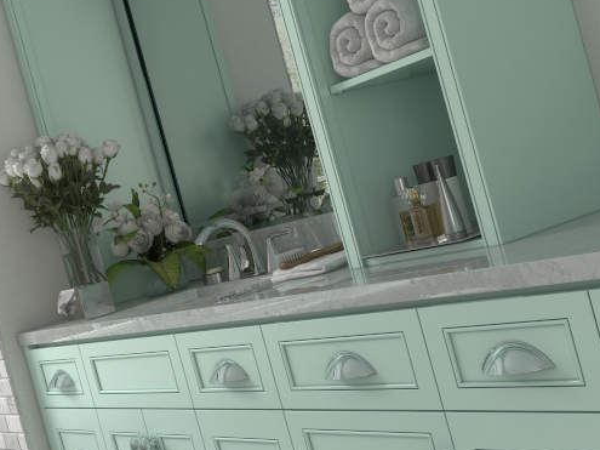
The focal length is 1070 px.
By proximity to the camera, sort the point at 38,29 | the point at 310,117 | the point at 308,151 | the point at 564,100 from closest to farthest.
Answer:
the point at 564,100, the point at 310,117, the point at 308,151, the point at 38,29

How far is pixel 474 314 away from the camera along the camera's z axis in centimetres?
204

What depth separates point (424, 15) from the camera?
2.35 m

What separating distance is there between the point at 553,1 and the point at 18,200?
207cm

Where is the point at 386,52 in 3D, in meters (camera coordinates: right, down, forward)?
(0.20, -0.40, 2.51)

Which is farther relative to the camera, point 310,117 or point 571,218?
point 310,117

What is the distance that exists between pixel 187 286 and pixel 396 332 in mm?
1712

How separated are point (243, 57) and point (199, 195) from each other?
0.61 m

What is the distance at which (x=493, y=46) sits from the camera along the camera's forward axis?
7.89 ft

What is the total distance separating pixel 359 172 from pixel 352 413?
0.64 metres

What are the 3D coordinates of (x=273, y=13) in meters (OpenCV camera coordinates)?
(-0.09, -0.66, 3.40)

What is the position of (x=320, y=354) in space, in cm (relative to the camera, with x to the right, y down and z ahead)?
(4, 29, 244)

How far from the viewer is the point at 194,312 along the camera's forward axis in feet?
9.11

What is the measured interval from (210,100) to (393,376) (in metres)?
1.75

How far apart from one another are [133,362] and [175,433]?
25 centimetres

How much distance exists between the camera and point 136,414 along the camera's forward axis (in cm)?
317

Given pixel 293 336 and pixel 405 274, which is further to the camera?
pixel 293 336

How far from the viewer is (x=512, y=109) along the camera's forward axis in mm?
2409

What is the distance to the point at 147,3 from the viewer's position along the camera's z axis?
12.9ft

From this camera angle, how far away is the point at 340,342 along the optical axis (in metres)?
2.37

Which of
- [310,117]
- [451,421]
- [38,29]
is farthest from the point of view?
[38,29]

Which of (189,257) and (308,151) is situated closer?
(308,151)

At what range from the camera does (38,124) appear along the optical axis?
152 inches
